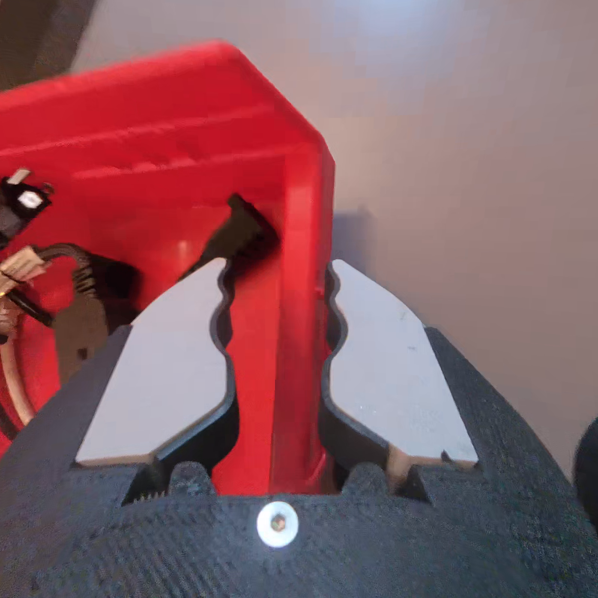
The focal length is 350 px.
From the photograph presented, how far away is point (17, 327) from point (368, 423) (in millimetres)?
308

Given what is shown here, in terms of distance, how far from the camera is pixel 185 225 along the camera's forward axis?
0.216 meters

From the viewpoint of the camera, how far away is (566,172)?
6.21 inches

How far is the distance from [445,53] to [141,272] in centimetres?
21.6

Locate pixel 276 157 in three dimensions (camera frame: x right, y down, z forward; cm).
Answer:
(-1.0, -6.2, 14.8)

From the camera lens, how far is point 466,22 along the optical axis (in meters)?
0.171

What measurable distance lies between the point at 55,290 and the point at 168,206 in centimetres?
12.0

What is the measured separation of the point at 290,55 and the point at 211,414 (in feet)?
0.704

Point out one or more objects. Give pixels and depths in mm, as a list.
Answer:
- red bin [145, 144]: 146 mm

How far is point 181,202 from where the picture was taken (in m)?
0.207

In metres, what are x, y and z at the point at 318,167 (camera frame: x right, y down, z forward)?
(0.008, -0.055, 0.141)

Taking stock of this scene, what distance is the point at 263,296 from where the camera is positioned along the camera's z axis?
0.648 feet

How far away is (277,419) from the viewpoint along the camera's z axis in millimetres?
141

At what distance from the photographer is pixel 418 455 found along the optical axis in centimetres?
6.5

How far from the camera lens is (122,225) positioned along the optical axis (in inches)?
9.23
